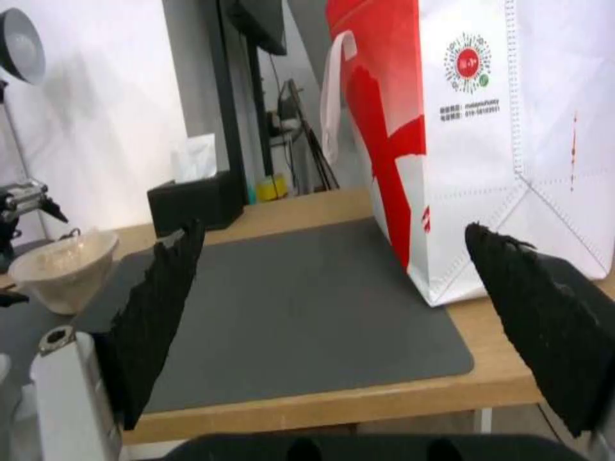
Which object has the greater depth, the spot at [211, 273] or the bag at pixel [500, 129]?

the spot at [211, 273]

Which object has the greater depth, the spot at [427, 34] or the spot at [309, 255]?

the spot at [309, 255]

Which object has the greater depth, the spot at [217, 104] or the spot at [219, 49]?

the spot at [217, 104]

What's the camera depth reading for the spot at [54, 29]? A rough figure will do.

about 87cm

Estimate how far from the lens the spot at [29, 96] is. A rough figure will do.

about 92cm

Can you measure the bag at pixel [500, 129] to the spot at [217, 104]? A rough figure will do.

about 101cm

